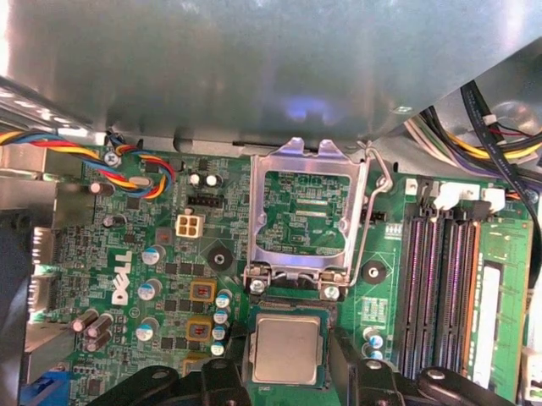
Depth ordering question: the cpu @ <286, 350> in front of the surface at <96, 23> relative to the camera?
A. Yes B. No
B
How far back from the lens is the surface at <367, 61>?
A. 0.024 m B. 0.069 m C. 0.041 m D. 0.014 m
B
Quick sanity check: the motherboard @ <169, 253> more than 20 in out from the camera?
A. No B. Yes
A
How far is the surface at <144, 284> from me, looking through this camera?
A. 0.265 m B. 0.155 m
B
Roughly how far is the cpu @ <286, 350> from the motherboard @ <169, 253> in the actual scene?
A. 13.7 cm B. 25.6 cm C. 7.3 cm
C
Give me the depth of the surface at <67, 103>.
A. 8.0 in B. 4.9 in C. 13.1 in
B
